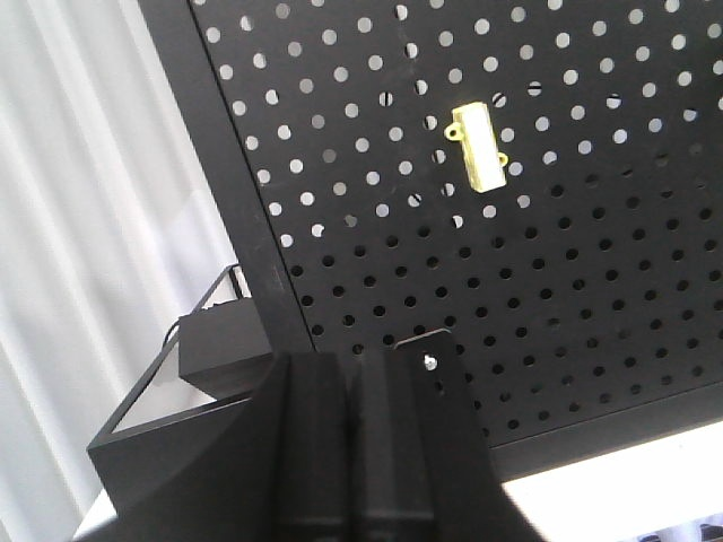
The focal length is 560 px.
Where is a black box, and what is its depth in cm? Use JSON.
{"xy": [220, 344], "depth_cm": 33.1}
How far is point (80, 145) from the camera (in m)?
0.917
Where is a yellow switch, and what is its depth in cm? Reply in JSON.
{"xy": [480, 148], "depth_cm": 23.7}
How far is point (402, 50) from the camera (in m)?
0.239
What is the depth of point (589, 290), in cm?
27.3
